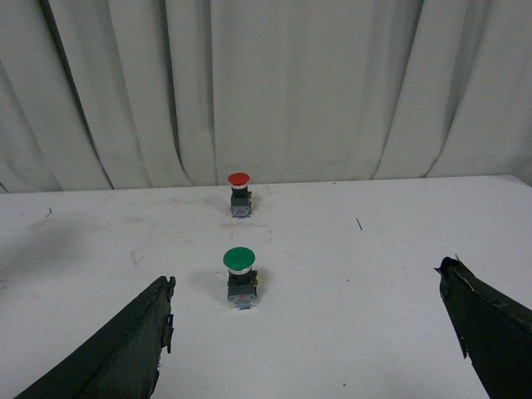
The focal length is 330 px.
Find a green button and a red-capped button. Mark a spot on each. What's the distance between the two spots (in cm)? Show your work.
Green button: at (238, 258), depth ≈ 39.9 cm
Red-capped button: at (237, 179), depth ≈ 58.1 cm
Offset across the image ≈ 11.0 cm
Depth offset = 58.1 − 39.9 = 18.2 cm
Distance = √(offset across the image² + depth offset²) = √(11.0² + 18.2²) = 21.3 cm
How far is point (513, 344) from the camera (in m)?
0.074
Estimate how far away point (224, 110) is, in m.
0.604
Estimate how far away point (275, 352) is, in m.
0.370
